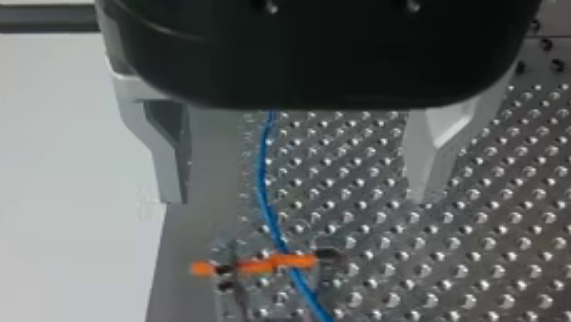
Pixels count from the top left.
### I want to know how far point 47,74 is from the camera. Roughly is fine.
168 centimeters.

### I want to know how far point 171,302 is from the camera. Roughly is fine.
35 centimeters.

### I want to know how far point 376,264 is from the camera. Roughly is fine.
37 centimeters.

### I want to know how far point 20,268 is from the camera. Roughly is fine.
119 centimeters.

### I want to know how far point 407,224 is from the camera. Roughly is fine.
39 centimeters.

### I want to know how far point 525,203 is from the camera. Roughly is fine.
41 centimeters.

